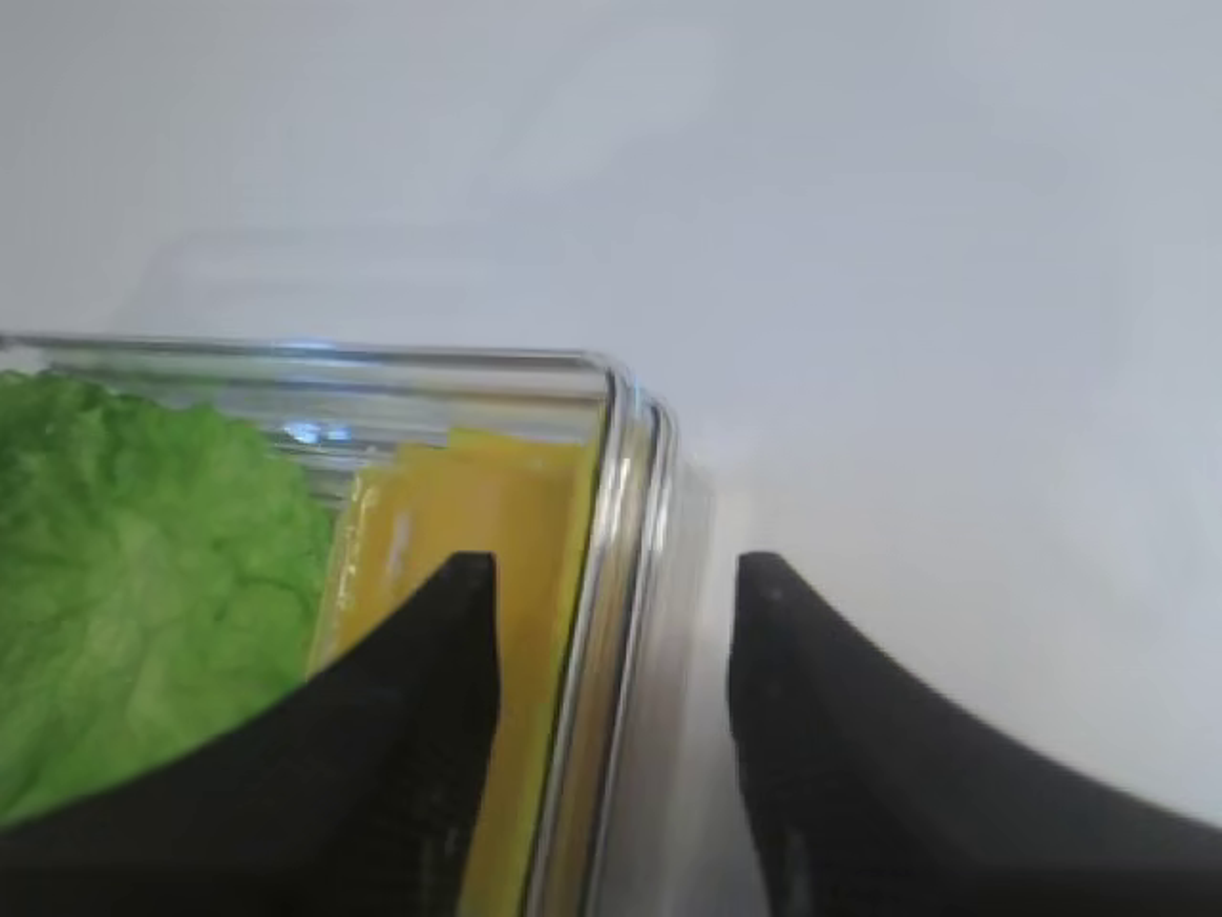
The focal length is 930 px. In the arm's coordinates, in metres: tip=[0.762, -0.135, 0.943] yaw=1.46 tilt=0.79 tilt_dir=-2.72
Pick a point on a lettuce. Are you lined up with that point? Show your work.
Lettuce: at (163, 543)
Spot straight below the gripper: (813, 654)
Gap right in the picture ~ -0.164 m
Gap up in the picture ~ 0.030 m
Picture right, in the arm's axes = (cos(yaw), sin(yaw)) = (cos(1.46), sin(1.46)) = (0.111, 0.994)
Picture up, in the arm's axes = (-sin(yaw), cos(yaw)) = (-0.994, 0.111)
Move = gap right * picture right + gap up * picture up = -0.164 * (0.111, 0.994) + 0.030 * (-0.994, 0.111) = (-0.048, -0.160) m
Goal = tip + move = (0.762, -0.135) + (-0.048, -0.160) = (0.714, -0.295) m
Length of the move = sqrt((-0.048)**2 + (-0.160)**2) = 0.167 m
Lined up (within 0.02 m)? 0.167 >= 0.02, so no
